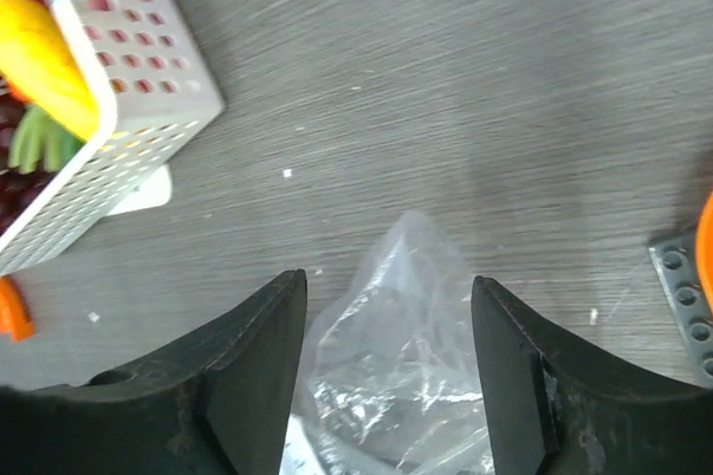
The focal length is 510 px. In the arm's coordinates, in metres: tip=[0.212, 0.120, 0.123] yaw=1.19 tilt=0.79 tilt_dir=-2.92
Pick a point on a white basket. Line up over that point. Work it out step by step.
White basket: pixel (129, 41)
Spot straight below the gripper: (508, 209)
Gap right in the image ≈ -0.191 m
Gap up in the image ≈ 0.080 m
Image right, in the arm's axes = (cos(yaw), sin(yaw)) = (cos(1.19), sin(1.19)) = (0.372, 0.928)
Image up, in the arm's axes = (-sin(yaw), cos(yaw)) = (-0.928, 0.372)
Move = gap right × image right + gap up × image up = -0.191 × (0.372, 0.928) + 0.080 × (-0.928, 0.372) = (-0.145, -0.147) m
New position = tip + move = (0.212, 0.120) + (-0.145, -0.147) = (0.067, -0.027) m
Distance to move = √((-0.145)² + (-0.147)²) = 0.206 m
Lined up before moving (within 0.02 m)? 0.206 ≥ 0.02, so no
